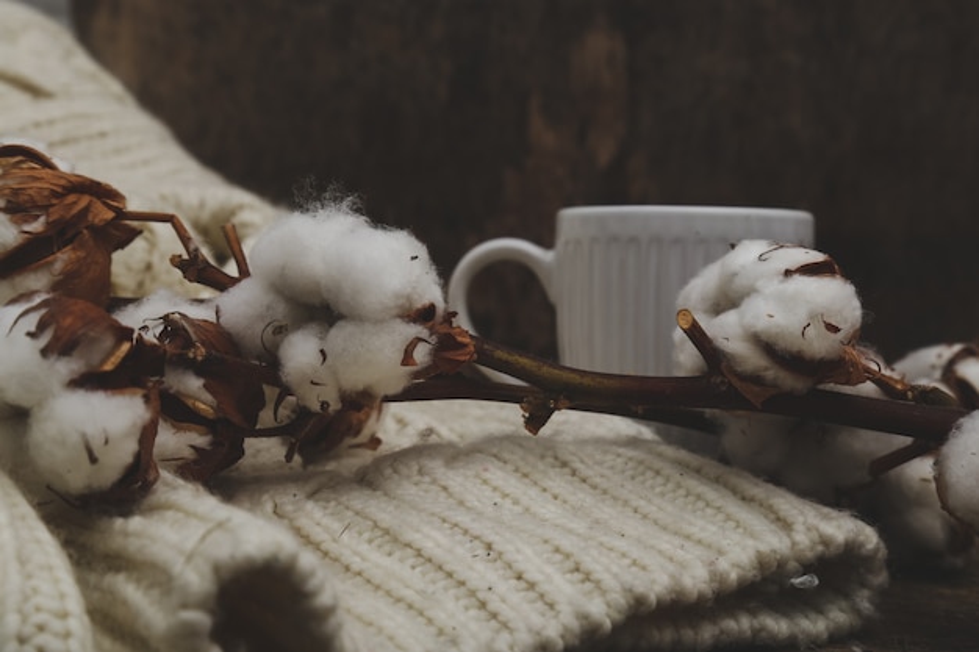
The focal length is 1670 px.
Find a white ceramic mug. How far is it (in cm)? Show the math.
Location: (626, 275)
Edge pixels: (457, 319), (814, 222)
Span in pixels = √((814 − 457)² + (319 − 222)²) = 370 px
Real span ≈ 11.9 cm
Distance from the camera = focal length × real span ÷ span in pixels = 1670 × 11.9 ÷ 370 = 53.7 cm
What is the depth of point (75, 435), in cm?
37.4
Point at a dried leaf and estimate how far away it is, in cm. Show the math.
Location: (77, 327)
Edge pixels: (21, 313), (132, 344)
Span in pixels = √((132 − 21)² + (344 − 313)²) = 115 px
Real span ≈ 2.7 cm
Distance from the camera = focal length × real span ÷ span in pixels = 1670 × 2.7 ÷ 115 = 39.2 cm
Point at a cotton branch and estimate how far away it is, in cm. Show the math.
Location: (671, 397)
Edge pixels: (390, 397), (962, 416)
Span in pixels = √((962 − 390)² + (416 − 397)²) = 572 px
Real span ≈ 15.3 cm
Distance from the camera = focal length × real span ÷ span in pixels = 1670 × 15.3 ÷ 572 = 44.7 cm
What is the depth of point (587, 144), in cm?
77.1
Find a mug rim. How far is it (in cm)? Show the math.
Location: (681, 210)
Edge pixels: (559, 210), (812, 216)
Span in pixels = √((812 − 559)² + (216 − 210)²) = 253 px
Real span ≈ 8.0 cm
Distance from the camera = focal length × real span ÷ span in pixels = 1670 × 8.0 ÷ 253 = 52.8 cm
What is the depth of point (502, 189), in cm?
77.9
